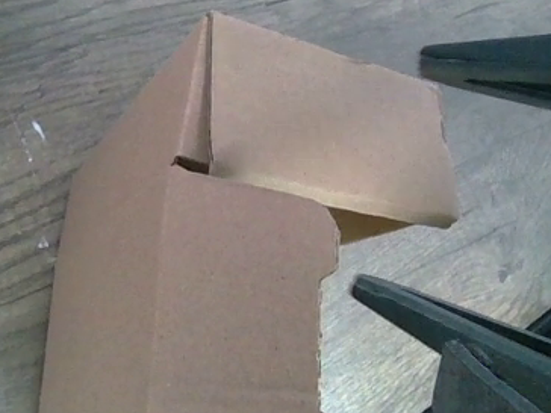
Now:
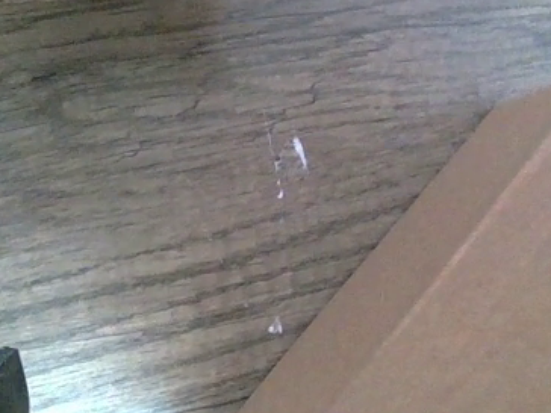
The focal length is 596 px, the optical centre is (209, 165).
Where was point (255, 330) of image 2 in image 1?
[29, 248]
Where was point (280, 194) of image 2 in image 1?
[30, 158]
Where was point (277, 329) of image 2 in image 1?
[44, 244]
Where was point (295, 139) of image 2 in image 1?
[34, 122]
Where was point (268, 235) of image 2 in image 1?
[26, 185]
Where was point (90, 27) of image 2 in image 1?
out of view
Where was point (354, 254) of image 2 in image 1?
hidden
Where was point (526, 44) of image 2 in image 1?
[181, 40]
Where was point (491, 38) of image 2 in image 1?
[156, 39]
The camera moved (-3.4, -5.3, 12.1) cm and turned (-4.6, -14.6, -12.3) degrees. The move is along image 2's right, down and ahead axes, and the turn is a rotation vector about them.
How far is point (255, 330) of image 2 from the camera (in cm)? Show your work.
Match in image 1: (29, 248)
Lens distortion: small
Corrected for the turn = (29, 248) rotated by (4.6, 14.6, 12.3) degrees = (178, 175)
Shift in y = 175 - 330 = -155 px
Pixels from centre = 175 - 165 = 10 px
Depth = (focal length * move down - pixels from centre * move ahead) / shift = (596 * (-5.3) - 10 * 12.1) / (-155) = (-3158.8 - 121) / (-155) = -3279.8 / (-155) = 21.2 cm
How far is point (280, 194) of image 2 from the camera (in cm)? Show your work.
Match in image 1: (30, 158)
Lens distortion: small
Corrected for the turn = (30, 158) rotated by (4.6, 14.6, 12.3) degrees = (196, 91)
Shift in y = 91 - 194 = -103 px
Pixels from centre = 91 - 165 = -74 px
Depth = (focal length * move down - pixels from centre * move ahead) / shift = (596 * (-5.3) - (-74) * 12.1) / (-103) = (-3158.8 - (-895.4)) / (-103) = -2263.4 / (-103) = 22.0 cm
